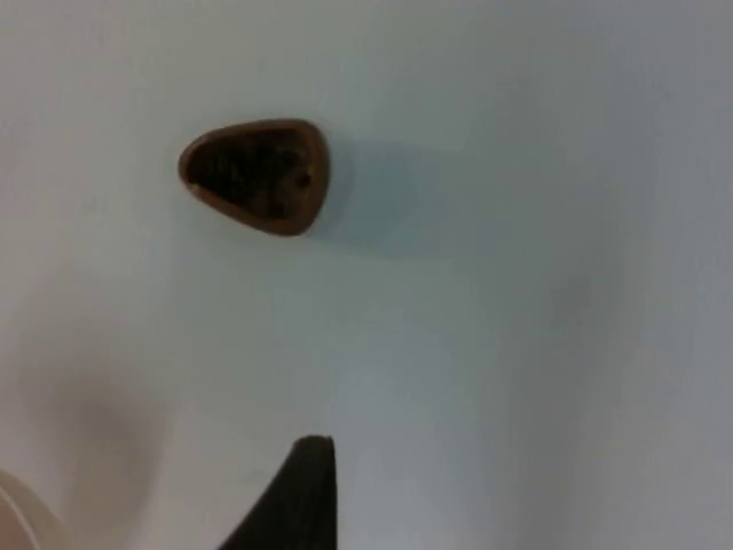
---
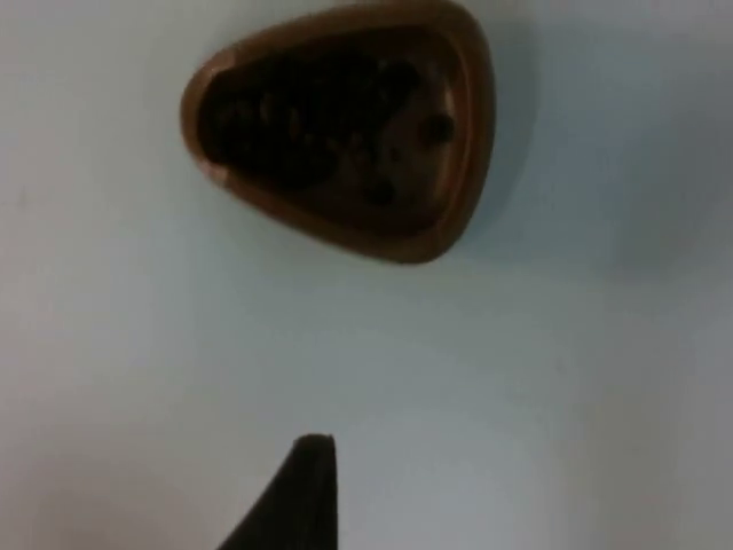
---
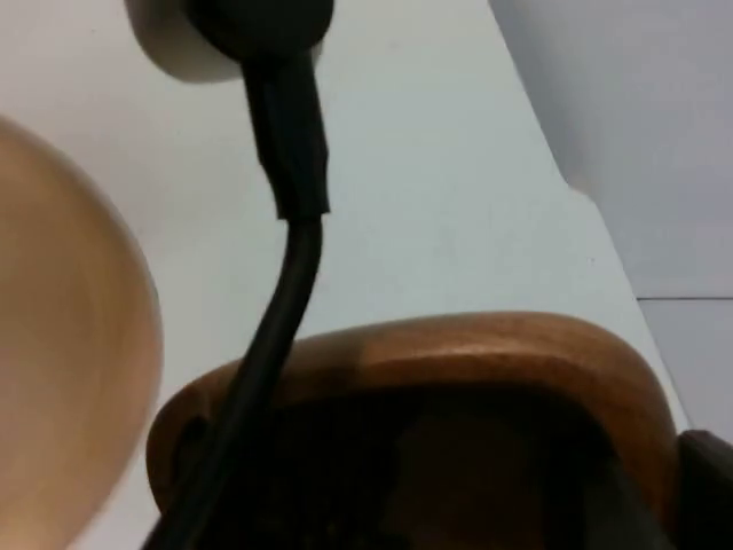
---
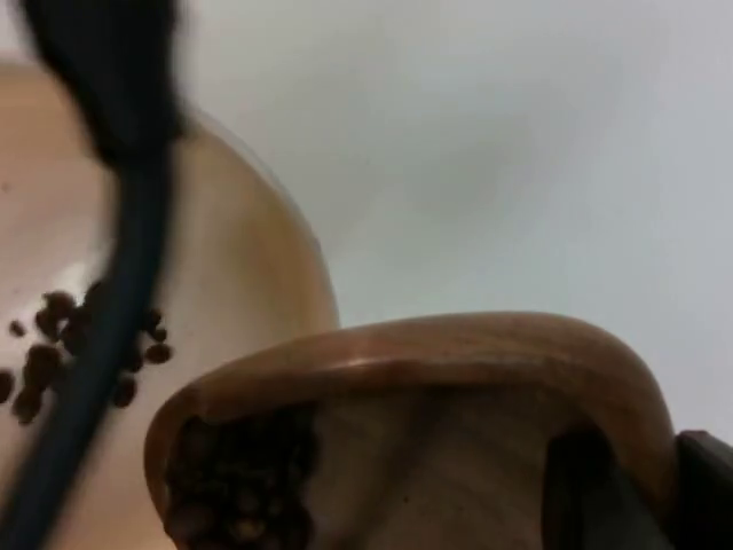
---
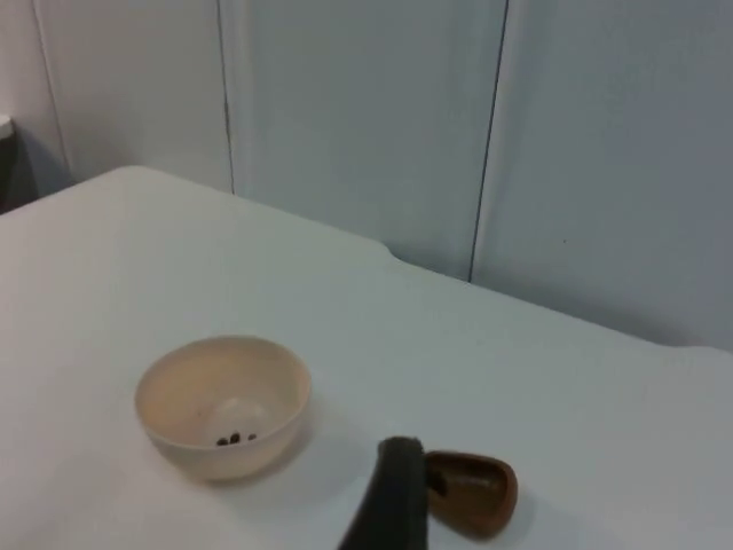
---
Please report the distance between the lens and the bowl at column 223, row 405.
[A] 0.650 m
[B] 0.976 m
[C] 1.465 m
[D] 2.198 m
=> [A]
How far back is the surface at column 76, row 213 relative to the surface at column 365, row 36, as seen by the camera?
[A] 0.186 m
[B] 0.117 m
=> [A]
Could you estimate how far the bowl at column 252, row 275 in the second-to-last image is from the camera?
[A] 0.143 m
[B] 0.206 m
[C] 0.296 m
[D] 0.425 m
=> [C]
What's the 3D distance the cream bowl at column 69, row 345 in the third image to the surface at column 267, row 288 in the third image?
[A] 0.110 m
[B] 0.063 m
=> [A]
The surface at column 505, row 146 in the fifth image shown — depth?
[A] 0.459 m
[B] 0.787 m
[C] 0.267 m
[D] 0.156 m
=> [B]
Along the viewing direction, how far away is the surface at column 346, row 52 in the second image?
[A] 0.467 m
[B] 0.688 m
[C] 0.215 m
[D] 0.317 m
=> [C]
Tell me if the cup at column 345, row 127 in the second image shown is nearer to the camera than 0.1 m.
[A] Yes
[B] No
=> [B]
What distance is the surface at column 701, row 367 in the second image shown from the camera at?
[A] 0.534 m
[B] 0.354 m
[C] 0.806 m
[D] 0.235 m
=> [D]
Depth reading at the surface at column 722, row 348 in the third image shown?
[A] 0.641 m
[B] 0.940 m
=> [A]
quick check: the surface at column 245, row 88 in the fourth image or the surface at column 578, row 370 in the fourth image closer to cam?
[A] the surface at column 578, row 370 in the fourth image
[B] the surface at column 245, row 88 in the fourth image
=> [A]
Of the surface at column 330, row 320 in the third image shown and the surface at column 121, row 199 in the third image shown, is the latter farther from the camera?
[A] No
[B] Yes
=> [A]
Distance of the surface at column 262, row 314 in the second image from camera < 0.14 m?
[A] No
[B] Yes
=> [A]
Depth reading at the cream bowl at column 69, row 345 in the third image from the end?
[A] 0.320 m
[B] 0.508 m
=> [A]
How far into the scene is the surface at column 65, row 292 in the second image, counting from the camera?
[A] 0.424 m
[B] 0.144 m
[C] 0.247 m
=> [C]
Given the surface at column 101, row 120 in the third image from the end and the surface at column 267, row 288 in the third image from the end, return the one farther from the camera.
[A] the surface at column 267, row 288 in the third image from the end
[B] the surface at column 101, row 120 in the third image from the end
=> [A]
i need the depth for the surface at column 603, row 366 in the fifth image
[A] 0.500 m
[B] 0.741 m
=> [B]
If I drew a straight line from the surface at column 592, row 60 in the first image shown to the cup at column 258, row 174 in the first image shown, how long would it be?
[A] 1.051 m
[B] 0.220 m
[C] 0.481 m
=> [B]
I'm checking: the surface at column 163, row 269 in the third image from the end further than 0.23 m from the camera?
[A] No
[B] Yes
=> [B]
